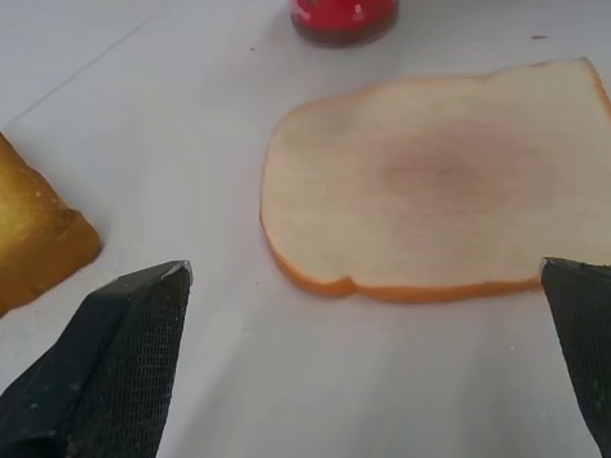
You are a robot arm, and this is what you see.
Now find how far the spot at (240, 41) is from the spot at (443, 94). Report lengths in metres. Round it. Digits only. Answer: 0.13
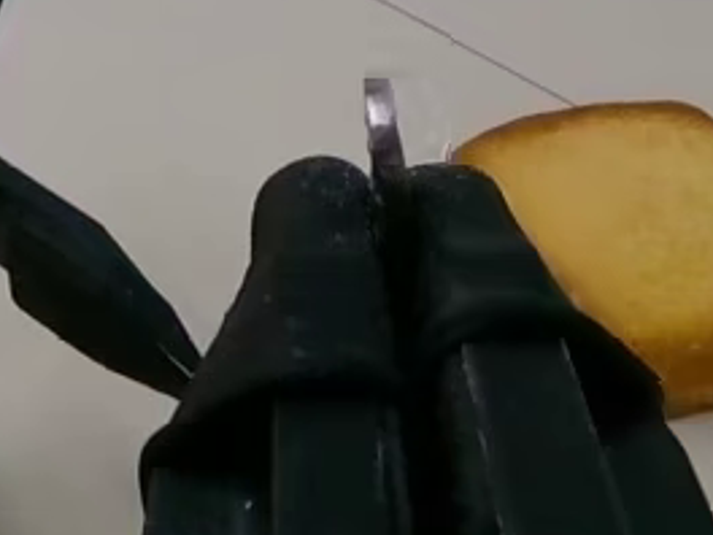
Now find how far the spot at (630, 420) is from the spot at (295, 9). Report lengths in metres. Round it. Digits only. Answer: 0.49
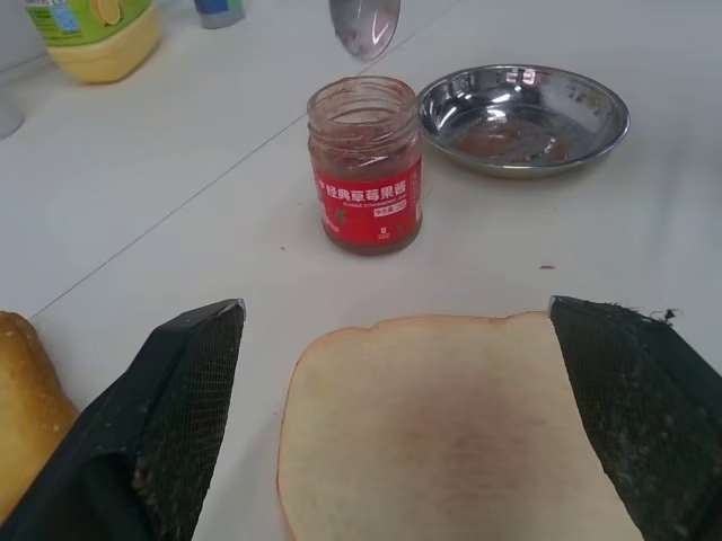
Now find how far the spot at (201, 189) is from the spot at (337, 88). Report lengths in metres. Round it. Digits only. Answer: 0.14
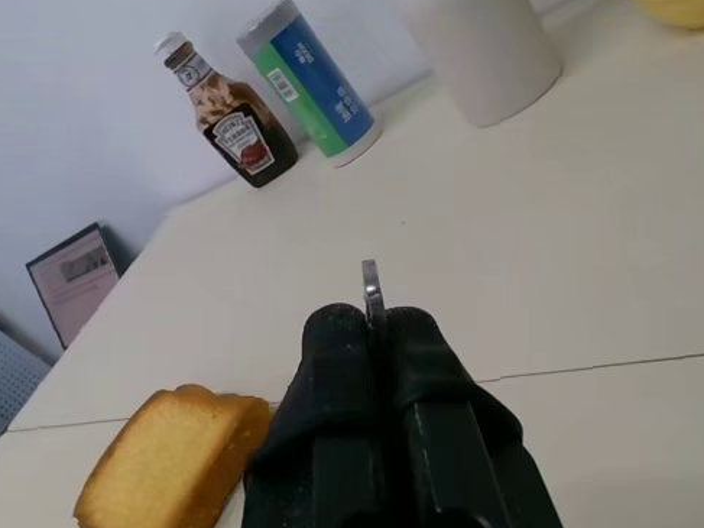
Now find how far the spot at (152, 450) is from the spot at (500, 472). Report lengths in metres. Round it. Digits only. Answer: 0.31
